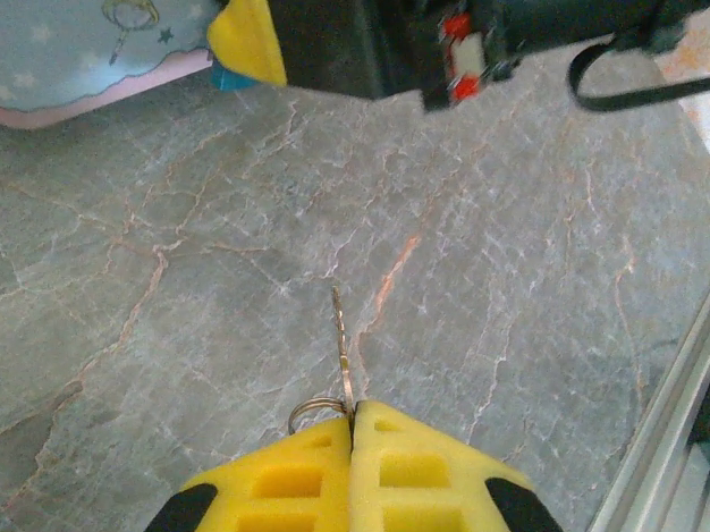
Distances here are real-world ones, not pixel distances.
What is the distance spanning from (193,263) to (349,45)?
0.102 m

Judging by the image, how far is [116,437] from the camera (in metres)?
0.148

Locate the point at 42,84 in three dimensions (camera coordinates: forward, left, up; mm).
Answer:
(143, 103, 60)

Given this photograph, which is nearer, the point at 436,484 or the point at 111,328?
the point at 436,484

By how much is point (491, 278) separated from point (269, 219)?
0.471 ft

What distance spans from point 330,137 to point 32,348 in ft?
0.539

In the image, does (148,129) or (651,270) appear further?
(651,270)

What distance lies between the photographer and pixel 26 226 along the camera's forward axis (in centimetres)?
15.2

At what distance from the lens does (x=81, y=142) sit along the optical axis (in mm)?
170

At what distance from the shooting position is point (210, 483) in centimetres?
6.4

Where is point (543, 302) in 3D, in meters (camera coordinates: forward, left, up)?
(0.294, -0.124, -0.024)

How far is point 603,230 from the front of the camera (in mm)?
365

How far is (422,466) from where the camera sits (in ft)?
0.223

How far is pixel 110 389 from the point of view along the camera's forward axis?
0.151 metres

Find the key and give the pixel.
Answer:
(343,343)

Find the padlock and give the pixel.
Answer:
(228, 78)

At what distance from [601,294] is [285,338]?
258mm

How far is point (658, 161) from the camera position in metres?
0.472

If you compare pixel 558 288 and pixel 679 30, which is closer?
pixel 679 30
